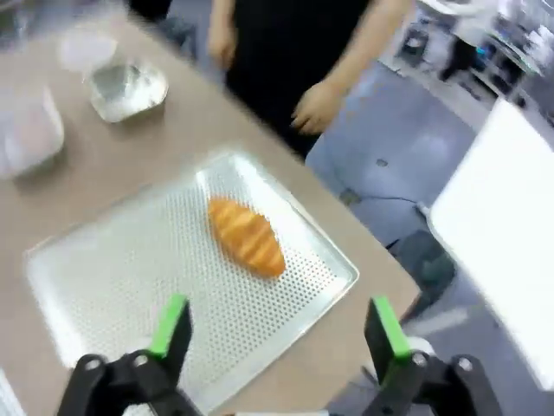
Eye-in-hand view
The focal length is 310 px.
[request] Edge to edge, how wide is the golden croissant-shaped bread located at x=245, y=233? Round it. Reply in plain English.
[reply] Around 3 inches, I'd say.
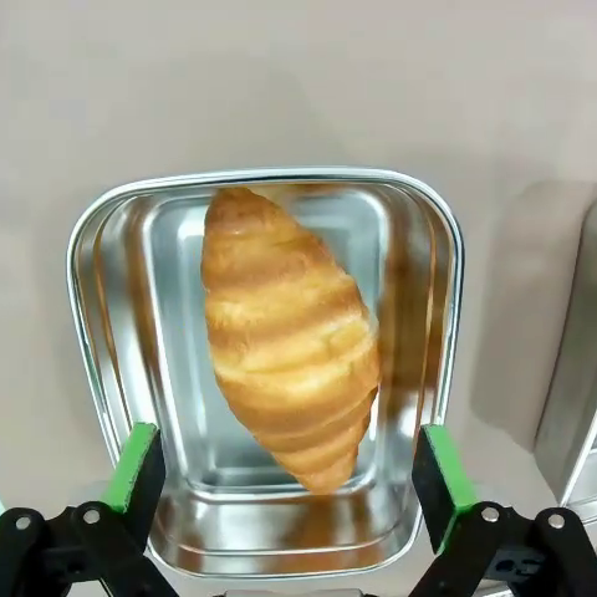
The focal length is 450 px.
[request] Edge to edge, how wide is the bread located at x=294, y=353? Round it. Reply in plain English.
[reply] Around 2 inches, I'd say.
